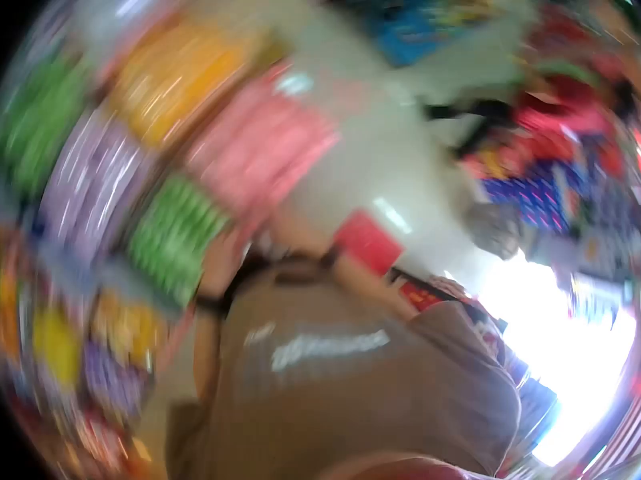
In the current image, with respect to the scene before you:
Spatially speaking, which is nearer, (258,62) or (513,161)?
(258,62)

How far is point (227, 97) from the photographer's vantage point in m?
0.483

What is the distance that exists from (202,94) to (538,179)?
1931 mm

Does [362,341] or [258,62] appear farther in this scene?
[258,62]

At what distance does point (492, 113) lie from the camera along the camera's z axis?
1081mm

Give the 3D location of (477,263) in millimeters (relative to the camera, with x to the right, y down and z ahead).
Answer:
(1709, 267, 2283)

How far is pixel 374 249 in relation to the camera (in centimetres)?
153.8

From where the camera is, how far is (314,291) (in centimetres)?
42.3

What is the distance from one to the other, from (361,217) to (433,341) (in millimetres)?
1208

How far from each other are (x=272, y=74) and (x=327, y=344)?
67.4 cm

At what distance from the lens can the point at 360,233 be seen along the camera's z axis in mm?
1409

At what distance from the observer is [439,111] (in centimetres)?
136.4

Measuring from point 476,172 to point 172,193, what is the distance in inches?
74.79

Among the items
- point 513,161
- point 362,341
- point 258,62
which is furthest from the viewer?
point 513,161

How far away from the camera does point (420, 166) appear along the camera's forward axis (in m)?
1.861

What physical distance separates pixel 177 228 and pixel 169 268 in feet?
0.341

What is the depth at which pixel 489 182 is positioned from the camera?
1546 millimetres

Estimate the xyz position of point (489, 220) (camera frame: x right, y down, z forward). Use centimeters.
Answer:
(146.6, -16.3, 176.5)

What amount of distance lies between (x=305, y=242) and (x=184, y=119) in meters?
1.869

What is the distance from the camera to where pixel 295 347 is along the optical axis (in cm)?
27.6

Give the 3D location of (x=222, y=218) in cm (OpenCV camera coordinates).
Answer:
(-23.9, -5.2, 56.4)

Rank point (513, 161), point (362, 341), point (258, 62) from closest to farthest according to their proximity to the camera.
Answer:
point (362, 341), point (258, 62), point (513, 161)
